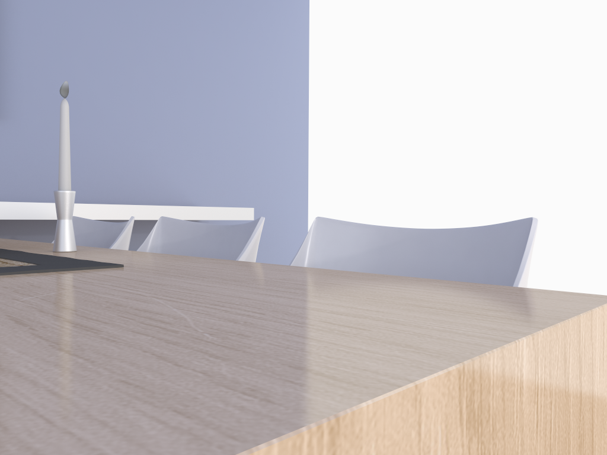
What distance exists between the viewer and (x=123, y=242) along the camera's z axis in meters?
1.56

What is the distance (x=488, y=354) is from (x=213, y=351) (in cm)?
14

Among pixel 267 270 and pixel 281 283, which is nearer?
pixel 281 283

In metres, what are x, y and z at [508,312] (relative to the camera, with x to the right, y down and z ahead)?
(0.15, 0.06, 0.40)

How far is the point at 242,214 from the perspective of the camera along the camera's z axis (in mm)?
2574

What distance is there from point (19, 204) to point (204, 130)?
4.21 ft

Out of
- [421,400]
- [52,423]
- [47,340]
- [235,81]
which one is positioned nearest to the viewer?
[52,423]

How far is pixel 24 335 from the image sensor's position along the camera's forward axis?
1.02 feet

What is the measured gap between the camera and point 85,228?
1856 mm

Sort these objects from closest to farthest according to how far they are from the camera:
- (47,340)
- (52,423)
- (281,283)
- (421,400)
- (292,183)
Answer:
(52,423)
(421,400)
(47,340)
(281,283)
(292,183)

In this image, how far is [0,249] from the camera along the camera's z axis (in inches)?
42.3

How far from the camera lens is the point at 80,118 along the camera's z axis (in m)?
2.46

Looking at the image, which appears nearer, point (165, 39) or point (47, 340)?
point (47, 340)

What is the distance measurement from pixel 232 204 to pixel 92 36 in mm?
1149

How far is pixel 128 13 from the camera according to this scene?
262 centimetres

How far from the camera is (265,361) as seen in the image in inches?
10.2

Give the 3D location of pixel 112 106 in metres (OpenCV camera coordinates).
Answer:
(-0.93, -0.59, 2.57)

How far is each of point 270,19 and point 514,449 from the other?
335 centimetres

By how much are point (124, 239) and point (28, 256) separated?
0.69 meters

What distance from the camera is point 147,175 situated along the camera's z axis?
107 inches

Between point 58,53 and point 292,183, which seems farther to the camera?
point 292,183

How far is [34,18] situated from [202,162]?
3.44 ft

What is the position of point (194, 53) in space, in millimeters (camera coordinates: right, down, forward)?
(-604, -964, 2902)
